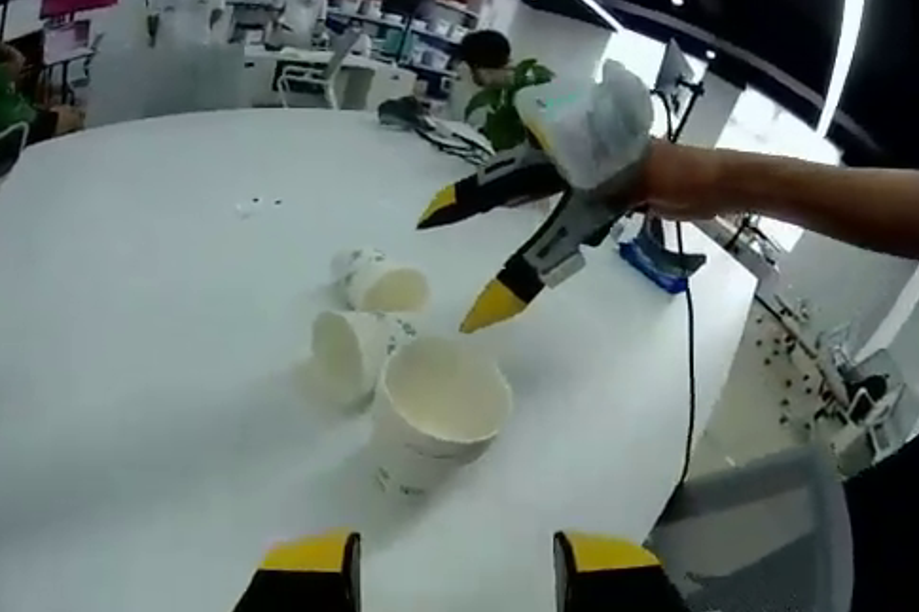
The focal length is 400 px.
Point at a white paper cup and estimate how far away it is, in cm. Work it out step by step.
Location: (463, 415)
Edges: (373, 411), (503, 425)
Size in the image = √((503 − 373)² + (425 − 411)²) = 131 px
Physical size ≈ 7.0 cm
Depth = focal length × physical size / size in the image = 400 × 7.0 / 131 = 21.4 cm
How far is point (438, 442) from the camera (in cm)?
19.1
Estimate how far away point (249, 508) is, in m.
0.224
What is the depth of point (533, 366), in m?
0.428
